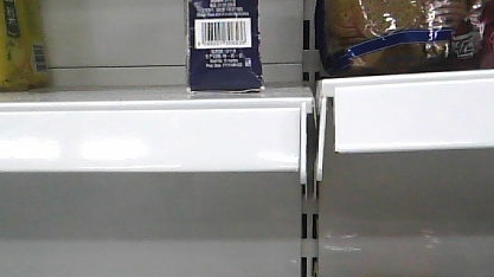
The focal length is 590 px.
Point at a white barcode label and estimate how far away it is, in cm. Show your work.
Location: (213, 33)
Edges: (195, 34), (250, 32)
Size in pixels = √((250 − 195)² + (34 − 32)²) = 55 px
Physical size ≈ 3.0 cm
Distance = focal length × physical size ÷ size in pixels = 590 × 3.0 ÷ 55 = 32.2 cm
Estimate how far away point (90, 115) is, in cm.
26.7
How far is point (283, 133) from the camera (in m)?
0.256
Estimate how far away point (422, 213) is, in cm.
60.3
